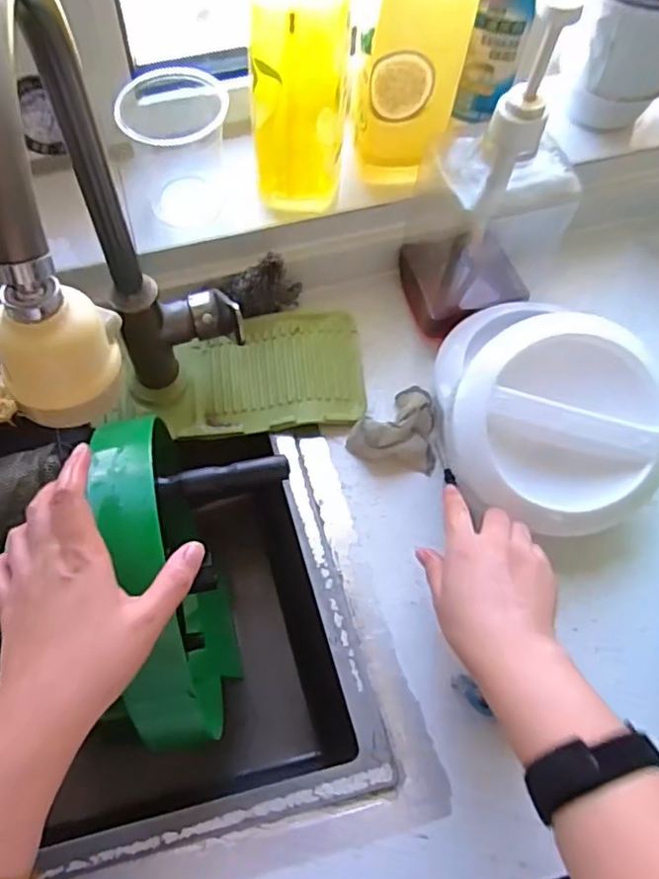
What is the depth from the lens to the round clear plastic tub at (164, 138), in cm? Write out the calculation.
Edge pixels: (172, 66), (173, 229)
True size across the view ≈ 15.5 cm
Size in pixels = sqrt((173 - 172)^2 + (229 - 66)^2) = 163 px
Focal length ≈ 620 px
Depth = focal length * true size / size in pixels = 620 * 15.5 / 163 = 59.0 cm
